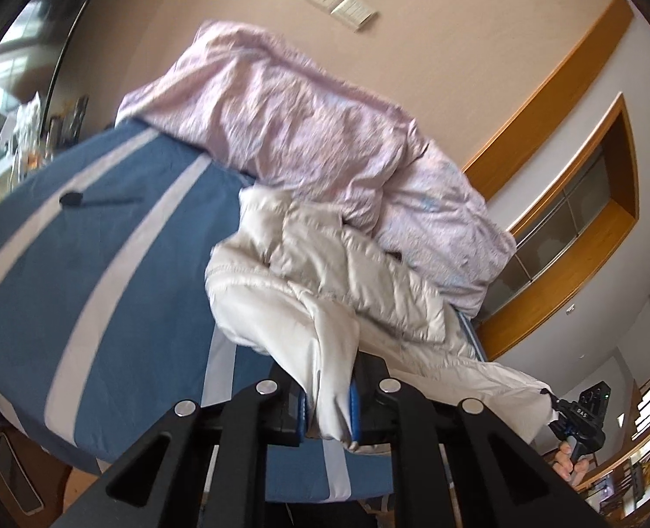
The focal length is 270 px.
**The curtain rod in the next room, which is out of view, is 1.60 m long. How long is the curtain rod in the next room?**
1.60 m

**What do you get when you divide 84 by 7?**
Dividing 84 by 7 gives 12.

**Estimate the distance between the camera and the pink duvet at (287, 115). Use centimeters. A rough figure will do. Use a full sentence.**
The image puts the pink duvet at (287, 115) at a depth of 47 centimetres.

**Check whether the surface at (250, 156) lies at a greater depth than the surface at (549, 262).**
no

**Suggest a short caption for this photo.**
Robot gripper handling a cream jacket

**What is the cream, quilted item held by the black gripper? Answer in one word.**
Jacket

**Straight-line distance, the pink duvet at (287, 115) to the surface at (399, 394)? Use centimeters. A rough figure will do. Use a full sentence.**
The segment joining the pink duvet at (287, 115) and the surface at (399, 394) has a length of 53 centimetres.

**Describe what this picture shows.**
A black gripper holds a cream puffy jacket over a bed with blue and white striped bedding and a crumpled pink cover, while a hand holds another black device at the right.

